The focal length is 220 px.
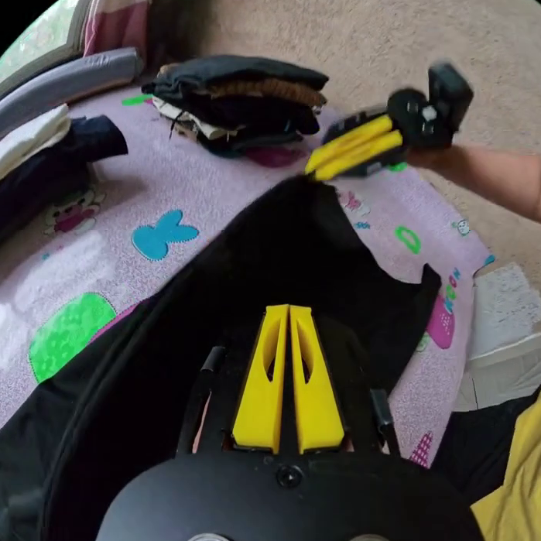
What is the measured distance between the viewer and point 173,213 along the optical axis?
11.26 inches

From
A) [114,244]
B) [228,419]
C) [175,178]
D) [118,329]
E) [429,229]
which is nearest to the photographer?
[228,419]

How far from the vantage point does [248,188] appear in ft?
1.15

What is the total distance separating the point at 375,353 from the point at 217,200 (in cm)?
30.0

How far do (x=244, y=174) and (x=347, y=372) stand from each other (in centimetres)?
37.2

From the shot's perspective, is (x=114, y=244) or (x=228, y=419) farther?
(x=114, y=244)

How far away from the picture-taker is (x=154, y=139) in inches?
15.12

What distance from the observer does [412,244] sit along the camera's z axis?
1.331ft

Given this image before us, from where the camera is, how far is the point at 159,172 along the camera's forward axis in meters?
0.33

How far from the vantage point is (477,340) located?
1.641 ft

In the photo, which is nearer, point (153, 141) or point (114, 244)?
point (114, 244)

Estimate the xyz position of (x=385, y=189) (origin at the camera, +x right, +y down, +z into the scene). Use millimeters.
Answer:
(292, -226, 513)

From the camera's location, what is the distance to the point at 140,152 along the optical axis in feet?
1.16

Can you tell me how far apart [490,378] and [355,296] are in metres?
1.51

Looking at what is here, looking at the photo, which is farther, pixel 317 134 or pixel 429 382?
pixel 317 134

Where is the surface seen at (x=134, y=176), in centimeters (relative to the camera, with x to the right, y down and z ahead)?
(-22.4, -16.1, 31.2)

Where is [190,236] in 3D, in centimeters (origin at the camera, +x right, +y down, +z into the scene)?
(-10.2, -4.5, 27.1)

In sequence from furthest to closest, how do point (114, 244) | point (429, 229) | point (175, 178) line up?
point (429, 229), point (175, 178), point (114, 244)

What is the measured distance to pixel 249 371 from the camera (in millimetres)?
79

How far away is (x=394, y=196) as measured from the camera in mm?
511

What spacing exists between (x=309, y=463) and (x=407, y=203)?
25.12 inches

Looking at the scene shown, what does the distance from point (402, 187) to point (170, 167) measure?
55.4 cm

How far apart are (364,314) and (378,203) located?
0.31 m
